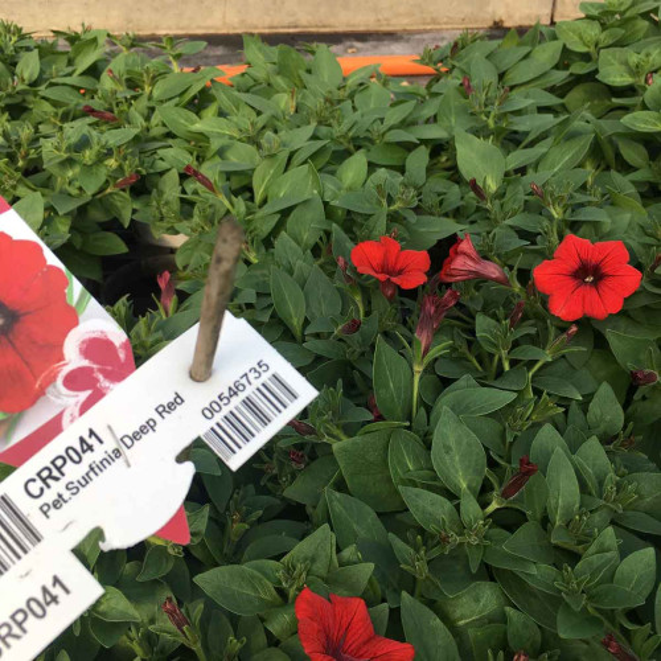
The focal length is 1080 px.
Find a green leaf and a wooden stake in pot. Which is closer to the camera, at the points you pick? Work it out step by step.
Green leaf: pixel (458, 455), depth ≈ 49.8 cm
Wooden stake in pot: pixel (216, 296), depth ≈ 35.8 cm
Comparison: 35.8 < 49.8
Closer to the camera: wooden stake in pot
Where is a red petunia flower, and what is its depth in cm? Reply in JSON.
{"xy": [587, 278], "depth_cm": 55.8}
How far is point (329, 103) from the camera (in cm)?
71.1
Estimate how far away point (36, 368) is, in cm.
41.7
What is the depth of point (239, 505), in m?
0.51
